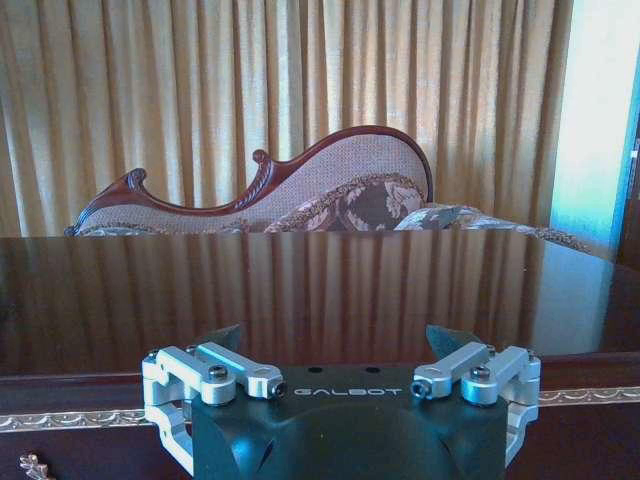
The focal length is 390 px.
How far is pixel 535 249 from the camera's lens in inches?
21.53

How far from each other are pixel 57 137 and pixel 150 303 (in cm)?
235.6

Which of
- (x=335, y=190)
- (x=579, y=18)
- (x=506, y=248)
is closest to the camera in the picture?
(x=506, y=248)

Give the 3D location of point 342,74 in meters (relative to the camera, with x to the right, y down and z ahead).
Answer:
(0.154, -0.977, 2.270)

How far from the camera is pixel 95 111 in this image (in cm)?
219.2

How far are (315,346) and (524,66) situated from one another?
8.790ft

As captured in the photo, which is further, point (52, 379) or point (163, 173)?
point (163, 173)

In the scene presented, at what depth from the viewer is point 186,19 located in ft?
6.990

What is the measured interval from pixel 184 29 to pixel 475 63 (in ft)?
5.560

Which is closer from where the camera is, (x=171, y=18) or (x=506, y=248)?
(x=506, y=248)

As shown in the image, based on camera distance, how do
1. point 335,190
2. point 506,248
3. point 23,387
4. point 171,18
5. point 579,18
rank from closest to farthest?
1. point 23,387
2. point 506,248
3. point 335,190
4. point 579,18
5. point 171,18

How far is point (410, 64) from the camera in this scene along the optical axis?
2292 mm

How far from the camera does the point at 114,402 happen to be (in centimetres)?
25.3

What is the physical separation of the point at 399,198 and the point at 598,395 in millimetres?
1354

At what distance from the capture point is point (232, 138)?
7.459 ft

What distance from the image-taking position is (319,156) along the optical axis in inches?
71.36

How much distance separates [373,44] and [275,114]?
69.9 centimetres

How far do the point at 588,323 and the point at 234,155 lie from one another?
2177 mm

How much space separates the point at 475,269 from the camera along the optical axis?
0.460m

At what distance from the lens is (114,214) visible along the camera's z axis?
1.717 metres

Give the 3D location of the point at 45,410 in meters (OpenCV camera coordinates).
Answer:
(-0.174, 0.108, 0.249)

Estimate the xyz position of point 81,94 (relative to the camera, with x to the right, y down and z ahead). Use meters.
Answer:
(-1.312, -0.827, 2.167)
